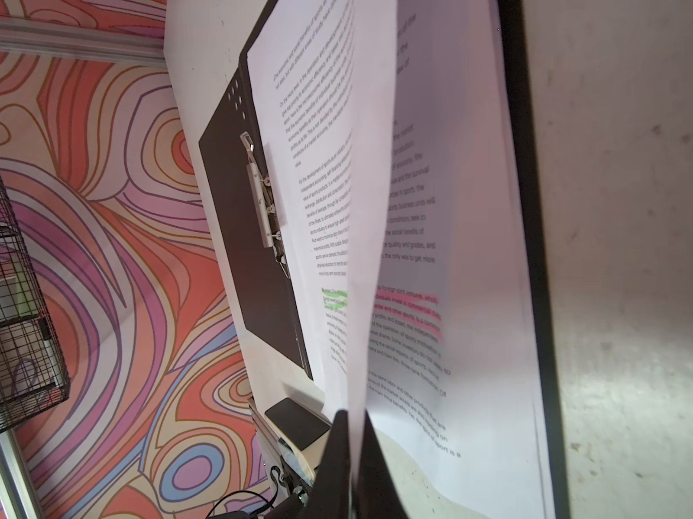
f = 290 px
sensor-to-point at (593, 113) distance: 87 mm
closest between the point at (656, 45) and the point at (31, 366): the point at (656, 45)
lens-to-point at (332, 449) distance: 74 mm
distance camera to the point at (415, 489): 212 mm
nearer item, the point at (684, 348) vs the point at (139, 17): the point at (684, 348)
the point at (332, 449) to the point at (656, 45) dist: 128 mm
